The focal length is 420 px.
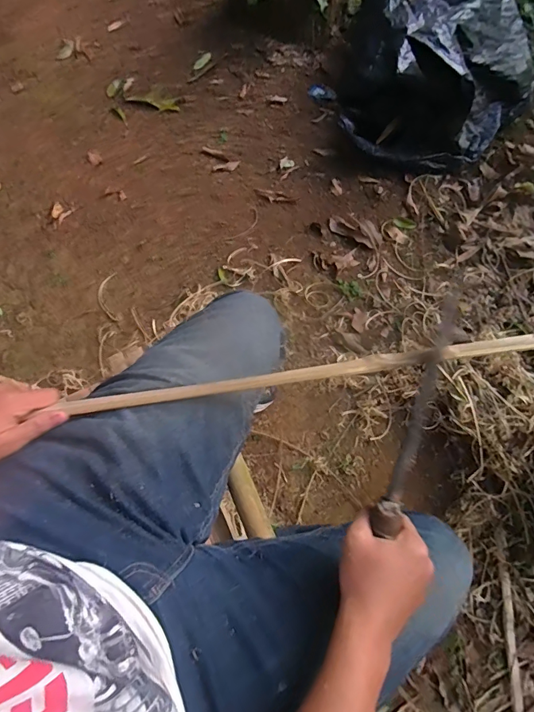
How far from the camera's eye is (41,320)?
1.19m

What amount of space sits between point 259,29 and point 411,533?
183.4 cm

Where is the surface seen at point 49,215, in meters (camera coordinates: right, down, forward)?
(-0.688, -0.448, 1.324)

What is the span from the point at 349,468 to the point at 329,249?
655mm

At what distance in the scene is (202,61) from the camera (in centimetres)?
159.0

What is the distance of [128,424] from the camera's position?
1.417ft

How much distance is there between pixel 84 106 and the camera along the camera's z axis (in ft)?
4.97

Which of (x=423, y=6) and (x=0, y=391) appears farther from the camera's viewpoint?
(x=423, y=6)

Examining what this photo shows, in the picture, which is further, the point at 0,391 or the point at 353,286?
the point at 353,286

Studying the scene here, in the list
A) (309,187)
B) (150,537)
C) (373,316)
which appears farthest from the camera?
(309,187)

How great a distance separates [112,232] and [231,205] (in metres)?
0.38

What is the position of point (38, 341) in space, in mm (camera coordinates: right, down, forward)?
(-621, -42, 1153)

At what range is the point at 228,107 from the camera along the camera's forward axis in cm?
150.7

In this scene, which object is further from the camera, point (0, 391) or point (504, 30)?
point (504, 30)

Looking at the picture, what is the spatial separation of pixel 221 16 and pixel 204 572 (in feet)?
6.27

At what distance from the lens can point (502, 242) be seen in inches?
49.36

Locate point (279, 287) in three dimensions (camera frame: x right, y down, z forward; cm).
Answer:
(3.9, -20.4, 121.7)

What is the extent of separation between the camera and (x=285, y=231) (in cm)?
129.4

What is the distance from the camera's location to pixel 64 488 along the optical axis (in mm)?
408

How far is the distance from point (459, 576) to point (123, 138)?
160.3 cm

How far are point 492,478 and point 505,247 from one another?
0.72 metres

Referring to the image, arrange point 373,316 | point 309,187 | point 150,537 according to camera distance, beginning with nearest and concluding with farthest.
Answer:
point 150,537 < point 373,316 < point 309,187

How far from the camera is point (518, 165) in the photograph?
134.4 centimetres
